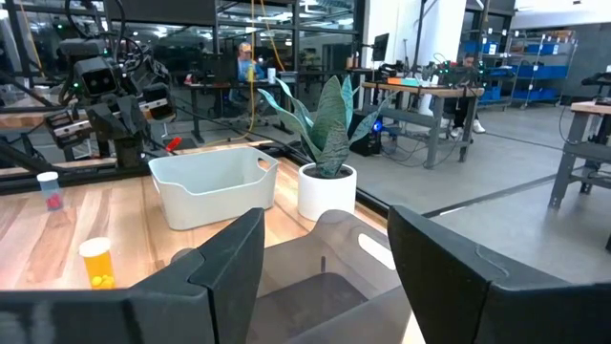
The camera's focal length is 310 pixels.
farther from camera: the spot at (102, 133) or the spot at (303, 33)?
the spot at (303, 33)

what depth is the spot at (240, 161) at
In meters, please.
~0.62 metres

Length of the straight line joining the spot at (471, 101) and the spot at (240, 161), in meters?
~3.33 metres

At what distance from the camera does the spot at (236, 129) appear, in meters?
~4.54 metres

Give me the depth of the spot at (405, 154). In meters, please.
~3.89 metres

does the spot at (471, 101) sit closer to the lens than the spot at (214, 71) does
yes

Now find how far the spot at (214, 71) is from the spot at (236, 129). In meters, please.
~0.85 metres

